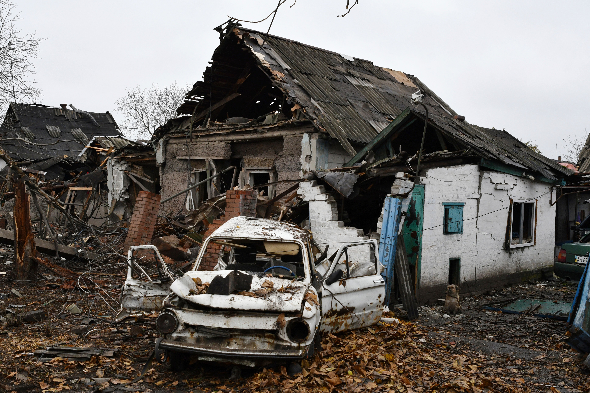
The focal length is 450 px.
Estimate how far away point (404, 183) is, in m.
7.859
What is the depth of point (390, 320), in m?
6.574
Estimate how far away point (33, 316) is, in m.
6.078
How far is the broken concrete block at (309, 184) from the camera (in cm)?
928.9
